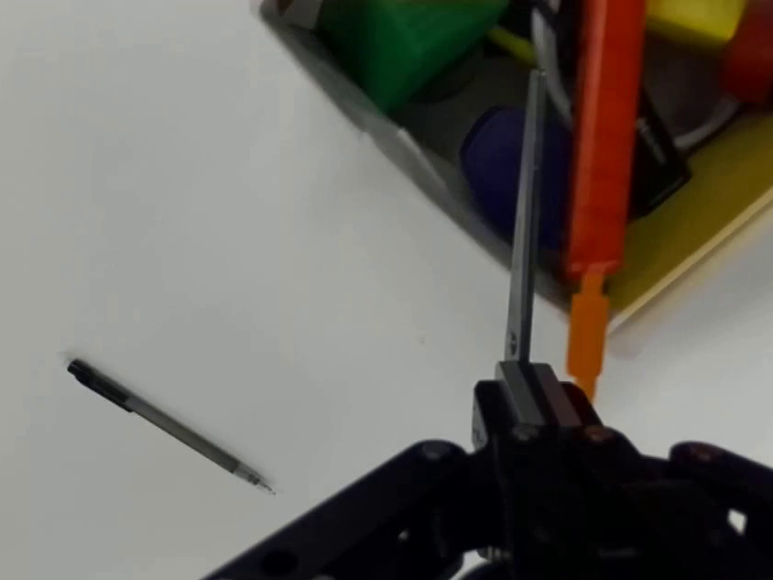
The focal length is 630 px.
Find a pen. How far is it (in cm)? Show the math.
Location: (169, 425)
Edges: (68, 363), (272, 489)
Apparent size = √((272 - 68)² + (489 - 363)²) = 240 px
Physical size ≈ 14.9 cm
Distance = focal length × physical size / apparent size = 630 × 14.9 / 240 = 39.1 cm
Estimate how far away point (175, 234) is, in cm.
35.3
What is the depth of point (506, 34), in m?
0.268
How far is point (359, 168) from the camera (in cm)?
32.9
